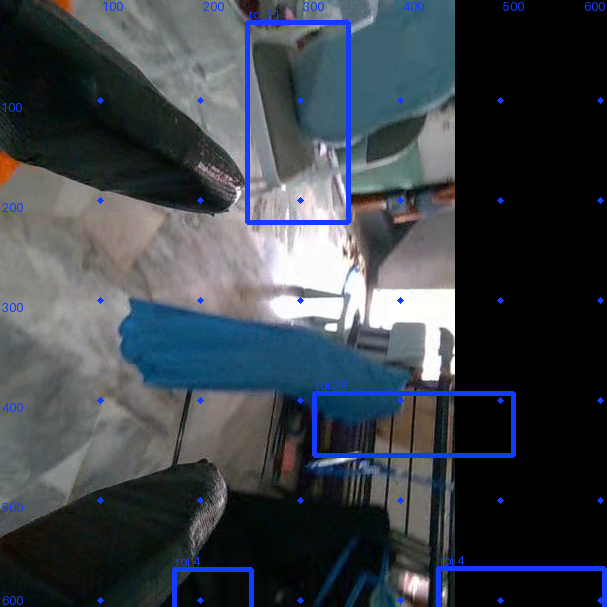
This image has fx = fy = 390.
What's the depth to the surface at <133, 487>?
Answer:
3.6in
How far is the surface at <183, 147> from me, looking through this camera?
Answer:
2.7in
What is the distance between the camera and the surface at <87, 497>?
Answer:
3.4in
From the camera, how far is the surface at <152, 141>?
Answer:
2.5in
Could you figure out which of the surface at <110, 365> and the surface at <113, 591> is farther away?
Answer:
the surface at <110, 365>
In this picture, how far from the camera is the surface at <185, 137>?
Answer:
2.8in
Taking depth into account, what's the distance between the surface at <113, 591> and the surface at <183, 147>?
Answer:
3.0in
